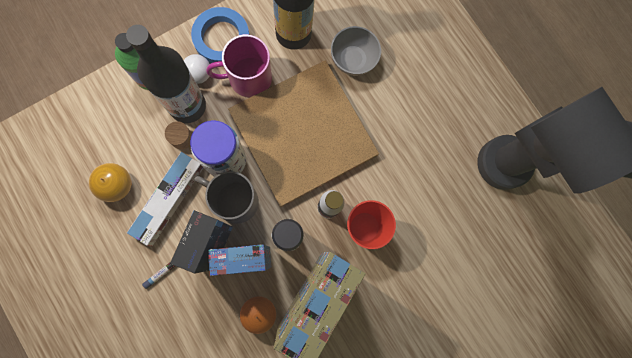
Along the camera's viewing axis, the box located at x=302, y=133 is 90.6 cm out.
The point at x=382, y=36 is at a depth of 97.0 cm.
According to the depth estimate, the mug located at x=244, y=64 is 94.1 cm from the camera.
